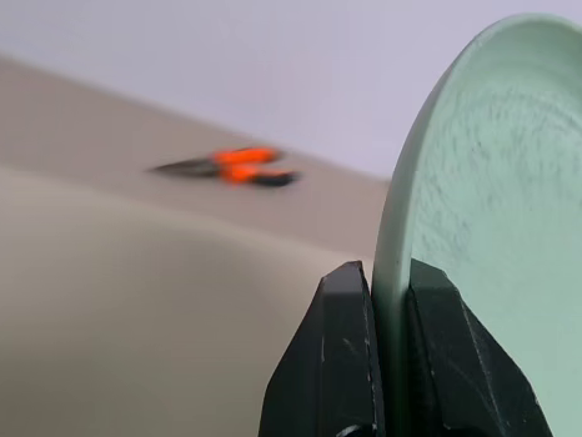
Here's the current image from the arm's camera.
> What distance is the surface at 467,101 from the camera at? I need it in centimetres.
Roughly 13.5cm
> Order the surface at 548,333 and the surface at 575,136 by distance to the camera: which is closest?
The surface at 548,333
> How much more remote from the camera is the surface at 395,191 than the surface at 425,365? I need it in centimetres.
Roughly 2.6cm
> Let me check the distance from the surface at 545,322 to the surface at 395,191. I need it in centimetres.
Roughly 8.4cm
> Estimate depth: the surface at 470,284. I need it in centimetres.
Roughly 12.5cm
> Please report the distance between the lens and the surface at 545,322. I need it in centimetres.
Roughly 14.1cm
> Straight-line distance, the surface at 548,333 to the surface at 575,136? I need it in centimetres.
Roughly 7.4cm
